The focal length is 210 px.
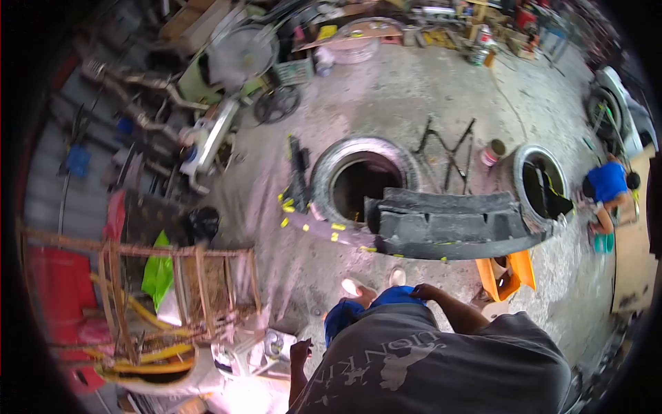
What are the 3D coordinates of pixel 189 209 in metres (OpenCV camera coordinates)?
(-1.370, 0.035, 1.563)

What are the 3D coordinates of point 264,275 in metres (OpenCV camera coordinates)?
(-0.603, 0.554, 1.541)

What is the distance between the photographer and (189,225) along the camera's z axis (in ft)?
5.081

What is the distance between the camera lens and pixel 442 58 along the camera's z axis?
1649mm

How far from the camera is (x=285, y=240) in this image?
1545 millimetres

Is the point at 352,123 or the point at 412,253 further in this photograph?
the point at 352,123

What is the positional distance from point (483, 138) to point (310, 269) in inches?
67.84

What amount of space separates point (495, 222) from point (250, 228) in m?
1.729

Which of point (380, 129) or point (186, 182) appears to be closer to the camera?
point (380, 129)

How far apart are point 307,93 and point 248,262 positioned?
5.301 ft

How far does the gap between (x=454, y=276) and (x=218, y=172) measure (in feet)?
7.602

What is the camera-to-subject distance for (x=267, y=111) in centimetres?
177.3

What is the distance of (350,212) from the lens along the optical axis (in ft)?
4.836

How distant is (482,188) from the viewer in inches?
55.39

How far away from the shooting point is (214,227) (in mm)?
1714

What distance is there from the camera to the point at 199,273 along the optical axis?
0.971 meters

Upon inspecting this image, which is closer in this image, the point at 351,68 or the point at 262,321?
the point at 262,321

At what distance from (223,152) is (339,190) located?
1192 mm

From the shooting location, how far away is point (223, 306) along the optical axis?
1452 mm

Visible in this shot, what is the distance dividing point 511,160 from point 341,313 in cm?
134.0

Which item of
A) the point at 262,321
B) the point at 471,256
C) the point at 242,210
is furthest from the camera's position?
the point at 242,210

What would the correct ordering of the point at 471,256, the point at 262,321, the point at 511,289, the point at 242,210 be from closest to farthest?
the point at 471,256, the point at 511,289, the point at 262,321, the point at 242,210

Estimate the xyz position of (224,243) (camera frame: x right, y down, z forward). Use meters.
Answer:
(-1.067, 0.342, 1.709)
